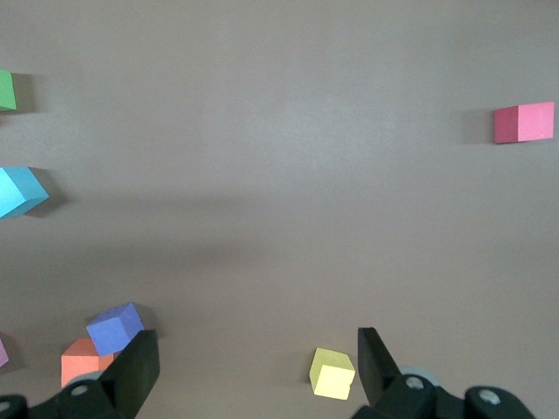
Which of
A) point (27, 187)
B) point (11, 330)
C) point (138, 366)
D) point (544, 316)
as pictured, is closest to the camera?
point (138, 366)

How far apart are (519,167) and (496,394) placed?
0.66 m

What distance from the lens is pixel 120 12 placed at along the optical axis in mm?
546

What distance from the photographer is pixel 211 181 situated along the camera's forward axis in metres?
0.59

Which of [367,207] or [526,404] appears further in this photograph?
[526,404]

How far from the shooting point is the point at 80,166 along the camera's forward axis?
22.73 inches

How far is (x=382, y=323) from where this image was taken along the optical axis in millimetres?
649

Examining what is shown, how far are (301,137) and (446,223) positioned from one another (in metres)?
0.31

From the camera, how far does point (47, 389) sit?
63.1cm

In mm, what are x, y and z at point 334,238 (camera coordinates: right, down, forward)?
(101, 54, 620)

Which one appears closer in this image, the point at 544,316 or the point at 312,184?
the point at 312,184

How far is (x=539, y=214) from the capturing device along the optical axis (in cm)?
63.3

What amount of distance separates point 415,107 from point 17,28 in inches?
26.28

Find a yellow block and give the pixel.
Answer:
(332, 373)

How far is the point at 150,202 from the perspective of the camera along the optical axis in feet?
1.94

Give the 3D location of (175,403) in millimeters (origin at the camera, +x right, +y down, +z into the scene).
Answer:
(-200, 375, 649)

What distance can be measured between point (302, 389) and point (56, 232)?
1.773 ft

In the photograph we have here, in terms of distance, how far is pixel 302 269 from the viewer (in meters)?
0.62
